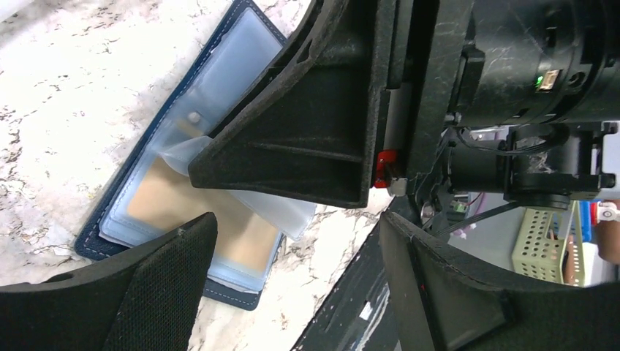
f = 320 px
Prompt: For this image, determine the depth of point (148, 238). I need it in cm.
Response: 15.1 cm

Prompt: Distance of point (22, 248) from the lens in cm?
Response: 12.2 cm

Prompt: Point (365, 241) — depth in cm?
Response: 28.6 cm

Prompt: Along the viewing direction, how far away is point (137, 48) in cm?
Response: 14.9 cm

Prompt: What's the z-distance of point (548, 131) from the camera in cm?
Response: 29.5 cm

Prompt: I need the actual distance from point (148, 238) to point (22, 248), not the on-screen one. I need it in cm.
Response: 4.5 cm

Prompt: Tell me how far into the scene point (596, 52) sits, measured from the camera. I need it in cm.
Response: 11.1 cm

